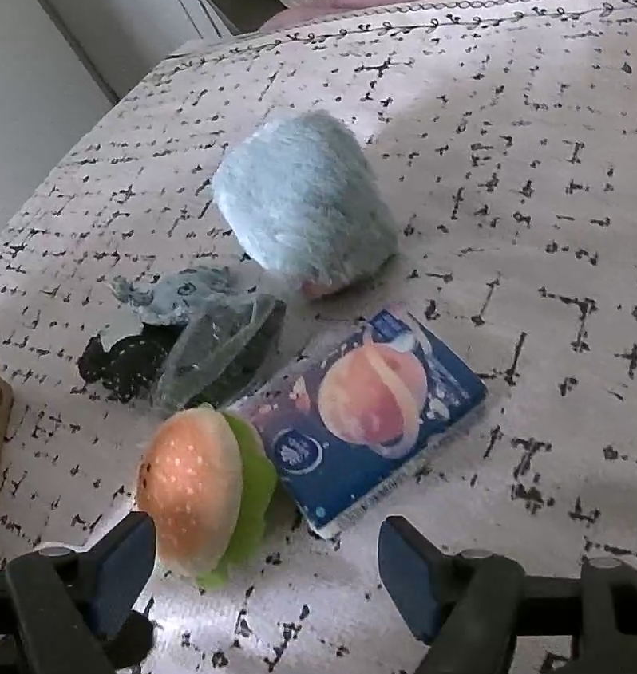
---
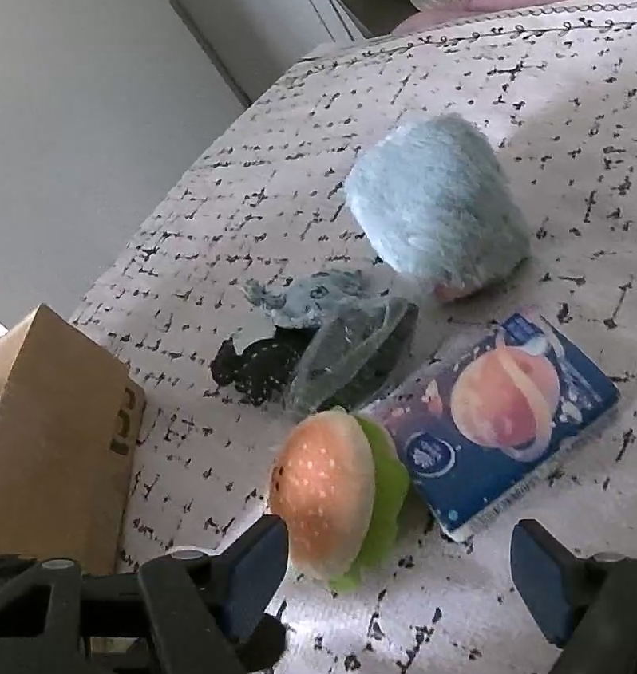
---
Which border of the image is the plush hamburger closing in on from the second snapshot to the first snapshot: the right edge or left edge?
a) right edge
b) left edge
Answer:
b
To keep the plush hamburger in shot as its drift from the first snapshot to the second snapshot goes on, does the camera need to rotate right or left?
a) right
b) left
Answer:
a
